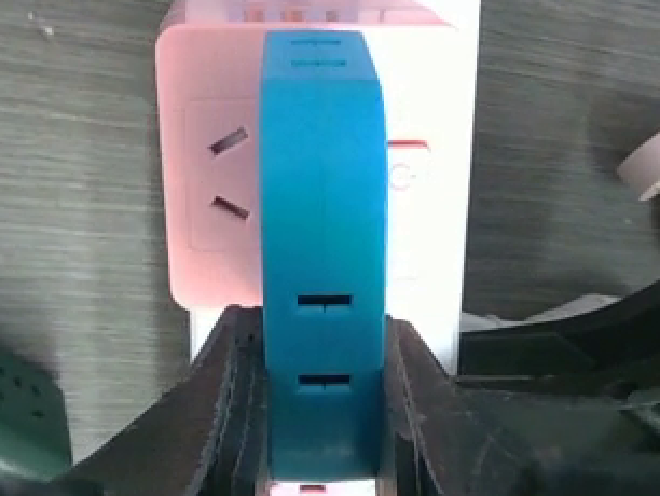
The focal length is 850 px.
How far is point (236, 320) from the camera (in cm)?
13.3
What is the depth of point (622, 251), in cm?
36.3
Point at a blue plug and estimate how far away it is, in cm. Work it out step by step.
Pixel: (320, 175)
Endpoints: (262, 255), (385, 255)
Size in the image = 385 − 262 = 123 px
Physical size ≈ 1.7 cm
Depth = focal length × physical size ÷ size in the image = 850 × 1.7 ÷ 123 = 11.7 cm
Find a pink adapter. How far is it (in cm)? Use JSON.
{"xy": [212, 186], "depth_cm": 17.3}
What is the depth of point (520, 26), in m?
0.314
